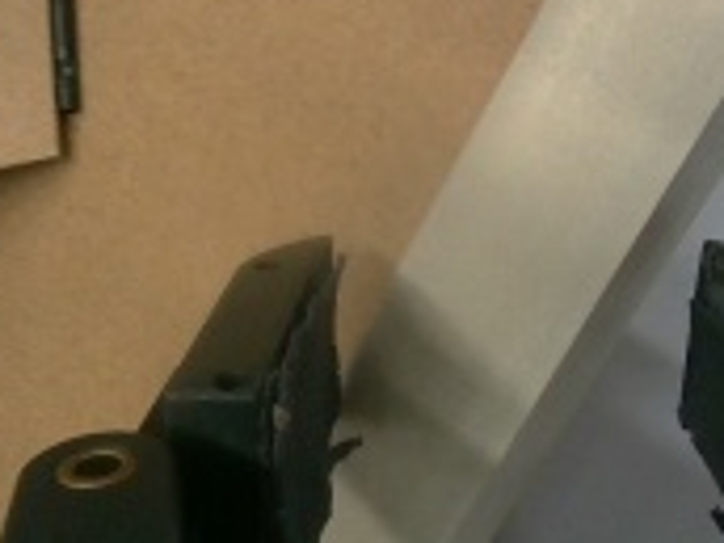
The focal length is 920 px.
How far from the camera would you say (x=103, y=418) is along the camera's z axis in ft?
0.45

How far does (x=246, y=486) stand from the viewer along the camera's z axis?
7.1 cm

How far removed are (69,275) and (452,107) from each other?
0.219 ft

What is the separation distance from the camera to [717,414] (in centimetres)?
9.1

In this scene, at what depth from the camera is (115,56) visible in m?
0.14

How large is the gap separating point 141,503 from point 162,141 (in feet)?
0.26

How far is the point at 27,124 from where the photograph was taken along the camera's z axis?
141 millimetres

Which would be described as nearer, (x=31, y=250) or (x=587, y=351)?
(x=587, y=351)

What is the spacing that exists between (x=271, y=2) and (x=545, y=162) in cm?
4.6

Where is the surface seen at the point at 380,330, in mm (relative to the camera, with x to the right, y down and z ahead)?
(2, 7, 108)

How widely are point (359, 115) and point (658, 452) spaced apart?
0.09 meters

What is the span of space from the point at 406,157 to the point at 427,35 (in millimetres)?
15

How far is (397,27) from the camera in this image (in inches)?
4.59

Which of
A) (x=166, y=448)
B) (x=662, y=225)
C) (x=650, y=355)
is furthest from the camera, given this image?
(x=650, y=355)

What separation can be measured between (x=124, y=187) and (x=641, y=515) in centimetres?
10.5

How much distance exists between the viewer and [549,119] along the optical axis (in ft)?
0.34

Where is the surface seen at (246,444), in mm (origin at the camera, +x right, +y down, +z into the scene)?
(-9, 13, 70)

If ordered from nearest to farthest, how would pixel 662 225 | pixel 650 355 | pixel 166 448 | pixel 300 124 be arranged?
pixel 166 448 < pixel 662 225 < pixel 300 124 < pixel 650 355

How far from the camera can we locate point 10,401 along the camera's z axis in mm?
141

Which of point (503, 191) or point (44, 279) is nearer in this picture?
point (503, 191)

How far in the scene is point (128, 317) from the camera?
0.14m

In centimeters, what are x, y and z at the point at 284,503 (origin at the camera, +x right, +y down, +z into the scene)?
(-0.6, 1.8, 7.2)

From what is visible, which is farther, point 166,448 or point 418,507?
point 418,507
